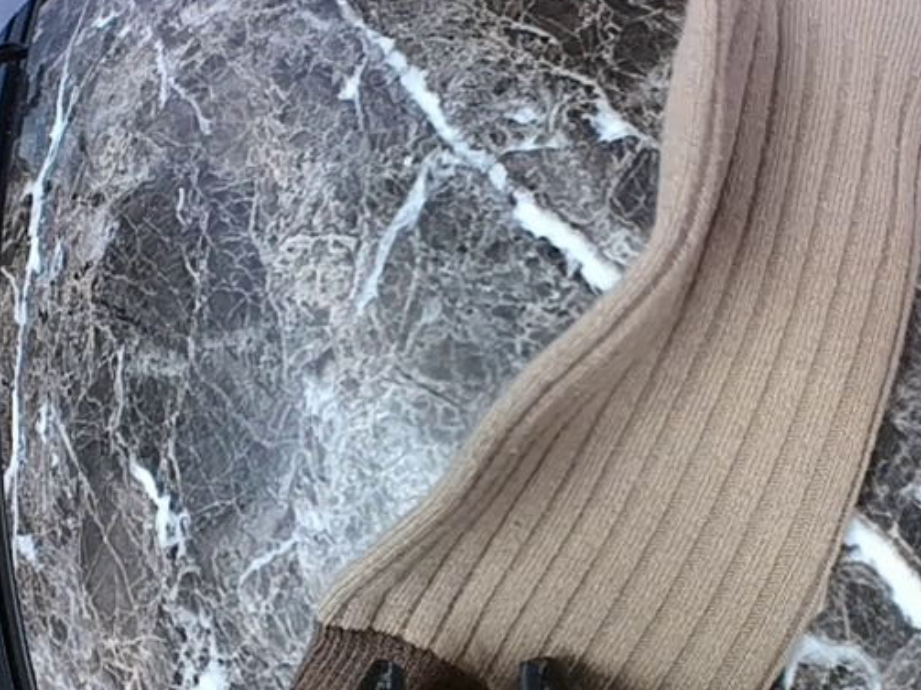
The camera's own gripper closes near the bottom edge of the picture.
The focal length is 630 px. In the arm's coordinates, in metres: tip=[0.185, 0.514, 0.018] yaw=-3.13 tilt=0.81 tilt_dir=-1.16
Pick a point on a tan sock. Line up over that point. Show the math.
Tan sock: at (636, 524)
Going straight down, the gripper lands at: (475, 682)
Error right in the image ≈ 0.027 m
Error up in the image ≈ 0.027 m
Image right, in the arm's axes = (cos(yaw), sin(yaw)) = (cos(-3.13), sin(-3.13)) = (-1.000, -0.012)
Image up, in the arm's axes = (-sin(yaw), cos(yaw)) = (0.012, -1.000)
Move = error right × image right + error up × image up = 0.027 × (-1.000, -0.012) + 0.027 × (0.012, -1.000) = (-0.027, -0.027) m
Goal = tip + move = (0.185, 0.514) + (-0.027, -0.027) = (0.158, 0.487) m
Length of the move = √((-0.027)² + (-0.027)²) = 0.038 m
Lined up already (within 0.02 m)? 0.038 ≥ 0.02, so no
